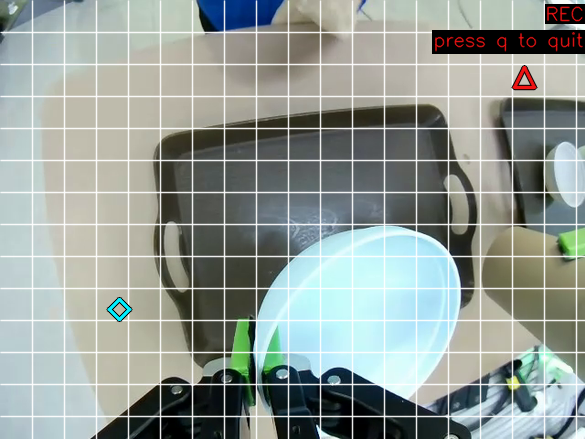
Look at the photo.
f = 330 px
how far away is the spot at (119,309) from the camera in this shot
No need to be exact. Roughly 380 millimetres.
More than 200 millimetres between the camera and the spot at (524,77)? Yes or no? Yes
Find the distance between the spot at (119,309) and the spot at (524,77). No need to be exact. That's roughly 785 millimetres.
